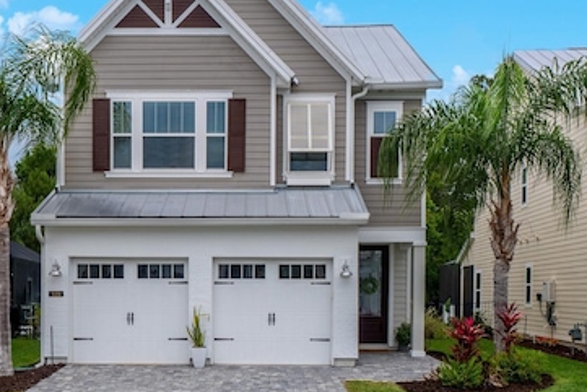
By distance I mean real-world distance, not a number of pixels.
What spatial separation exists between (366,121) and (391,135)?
2604 mm

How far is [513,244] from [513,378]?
95.3 inches

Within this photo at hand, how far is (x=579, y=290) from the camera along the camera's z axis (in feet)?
72.6

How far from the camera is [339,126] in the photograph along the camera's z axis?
750 inches

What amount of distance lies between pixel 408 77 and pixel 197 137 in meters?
5.08

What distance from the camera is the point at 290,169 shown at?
18.9m

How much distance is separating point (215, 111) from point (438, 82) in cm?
501

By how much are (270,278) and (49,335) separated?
4.60m

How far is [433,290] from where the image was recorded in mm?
39045

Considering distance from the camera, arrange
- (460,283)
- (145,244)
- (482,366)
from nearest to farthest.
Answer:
(482,366), (145,244), (460,283)

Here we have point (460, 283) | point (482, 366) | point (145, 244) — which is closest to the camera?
point (482, 366)

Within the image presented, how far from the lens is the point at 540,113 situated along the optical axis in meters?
15.8

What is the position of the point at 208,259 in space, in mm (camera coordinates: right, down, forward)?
(-1709, 1277, 17366)

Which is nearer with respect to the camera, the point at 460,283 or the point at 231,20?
the point at 231,20

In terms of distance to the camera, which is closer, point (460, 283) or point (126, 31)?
point (126, 31)

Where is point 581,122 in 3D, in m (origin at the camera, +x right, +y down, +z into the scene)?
(6.98, -1.79, 21.45)

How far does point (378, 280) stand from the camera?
20.9 meters

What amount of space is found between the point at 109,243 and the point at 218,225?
2238 millimetres

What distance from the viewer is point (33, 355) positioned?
19.9m

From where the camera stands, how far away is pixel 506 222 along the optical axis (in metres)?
15.8

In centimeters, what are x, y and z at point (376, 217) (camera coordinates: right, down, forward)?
(183, 47, 1936)

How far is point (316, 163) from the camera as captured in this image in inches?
747
